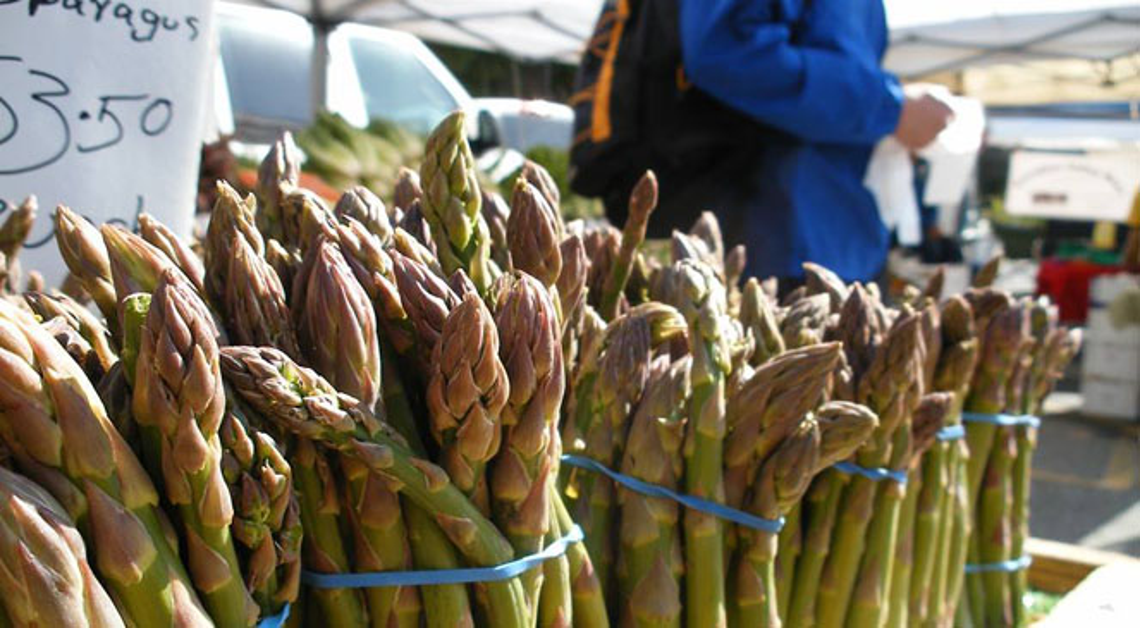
teleop here, will the asparagus spear at (528, 418) fit between the pads at 2 inches open? (Y/N)
Answer:
Y
What is the maximum extent of the rubber band around bunch at (442, 573)? Roughly is fine.
Answer:
Somewhere around 3 inches.
